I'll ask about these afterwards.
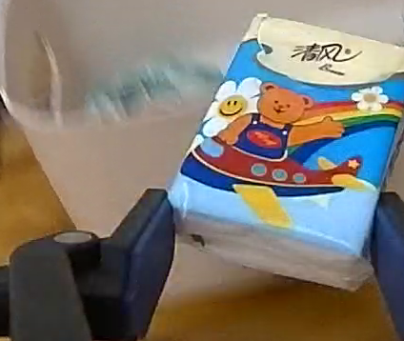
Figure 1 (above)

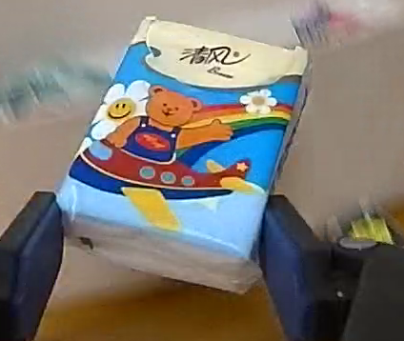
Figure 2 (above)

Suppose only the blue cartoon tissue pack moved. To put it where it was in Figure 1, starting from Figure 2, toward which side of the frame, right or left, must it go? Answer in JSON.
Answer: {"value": "right"}
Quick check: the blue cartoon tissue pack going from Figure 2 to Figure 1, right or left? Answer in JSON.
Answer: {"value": "right"}
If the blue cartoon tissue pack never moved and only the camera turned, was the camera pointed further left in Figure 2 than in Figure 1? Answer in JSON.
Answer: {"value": "no"}
